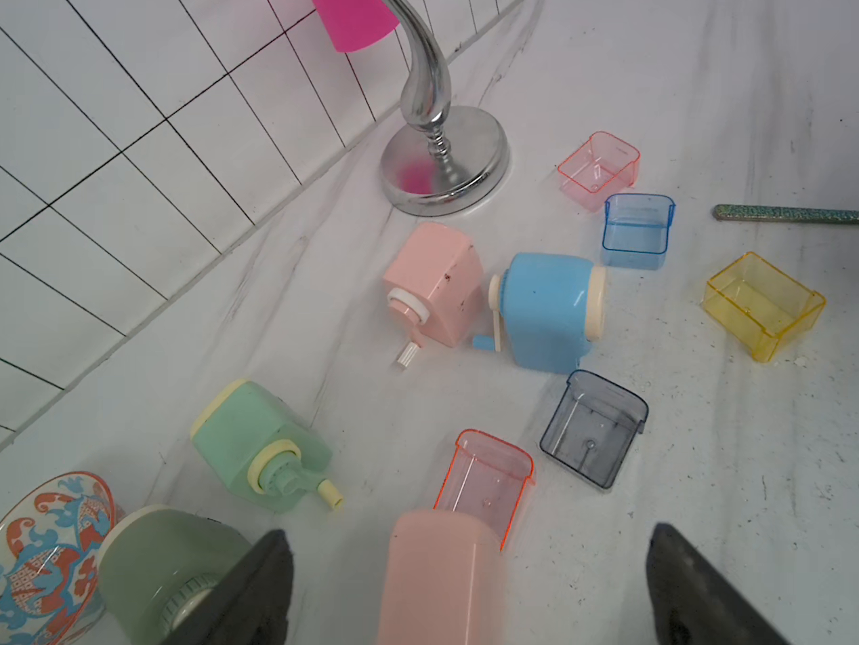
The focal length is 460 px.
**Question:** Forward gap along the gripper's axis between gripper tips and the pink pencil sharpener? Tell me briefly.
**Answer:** 3.0 in more.

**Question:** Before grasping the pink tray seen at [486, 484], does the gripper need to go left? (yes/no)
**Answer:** no

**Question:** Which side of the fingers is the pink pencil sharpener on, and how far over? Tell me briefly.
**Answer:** Approximately 0.2 in left.

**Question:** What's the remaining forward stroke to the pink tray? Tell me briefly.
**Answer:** 6.5 in or so.

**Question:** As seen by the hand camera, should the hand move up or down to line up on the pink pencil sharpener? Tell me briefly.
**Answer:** Down, toward the pink pencil sharpener.

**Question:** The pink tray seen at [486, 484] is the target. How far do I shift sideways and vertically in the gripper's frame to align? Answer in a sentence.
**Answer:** The gripper should go 1.0 in right and 6.8 in down.

